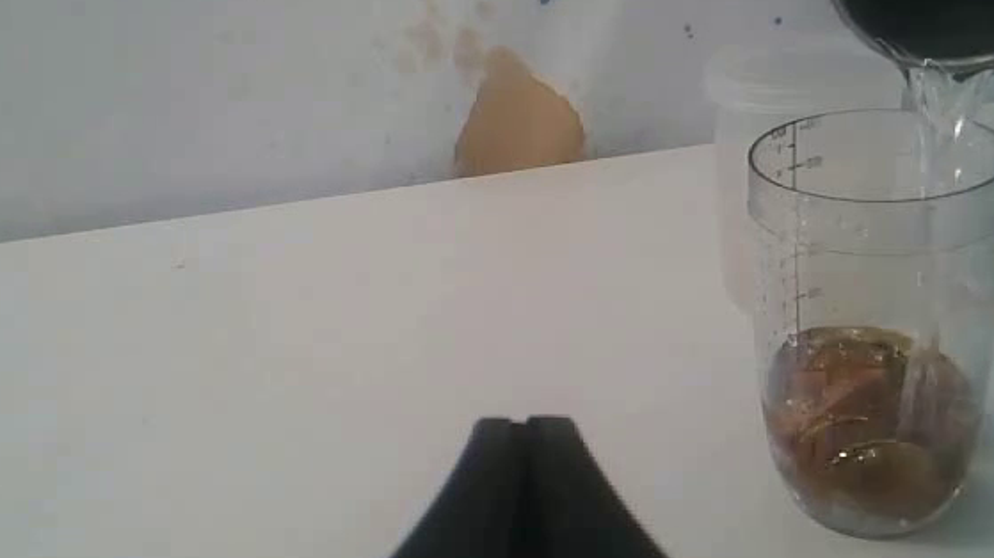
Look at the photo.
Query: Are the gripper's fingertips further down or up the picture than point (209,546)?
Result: In the picture, the gripper's fingertips appear further up.
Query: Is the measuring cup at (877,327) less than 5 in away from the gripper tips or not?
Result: no
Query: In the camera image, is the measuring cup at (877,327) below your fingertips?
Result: No.
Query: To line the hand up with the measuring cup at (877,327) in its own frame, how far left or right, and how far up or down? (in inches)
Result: Go 4.8 in right and 2.4 in down.
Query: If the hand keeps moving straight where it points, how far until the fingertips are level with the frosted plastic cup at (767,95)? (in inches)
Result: Estimated 12.3 in.
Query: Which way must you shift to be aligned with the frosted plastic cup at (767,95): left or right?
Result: Right, as far as I can tell.
